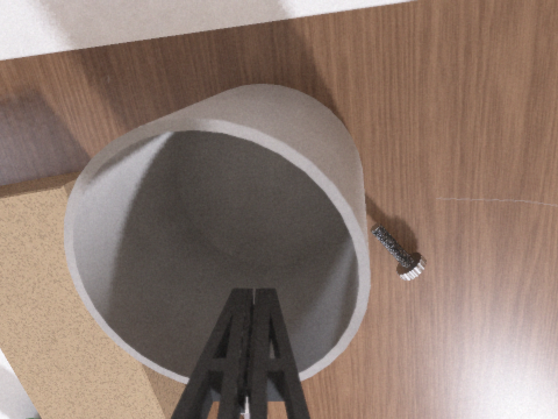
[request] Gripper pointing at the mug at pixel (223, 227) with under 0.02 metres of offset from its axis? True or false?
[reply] False.
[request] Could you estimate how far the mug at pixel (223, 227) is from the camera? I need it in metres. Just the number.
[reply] 0.196
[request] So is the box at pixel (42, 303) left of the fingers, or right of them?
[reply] left
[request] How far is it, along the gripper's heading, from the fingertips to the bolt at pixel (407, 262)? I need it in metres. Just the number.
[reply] 0.048
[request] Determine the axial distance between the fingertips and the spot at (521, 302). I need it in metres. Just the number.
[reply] 0.045
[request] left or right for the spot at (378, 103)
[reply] right
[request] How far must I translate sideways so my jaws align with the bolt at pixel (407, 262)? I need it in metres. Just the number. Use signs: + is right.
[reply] 0.065
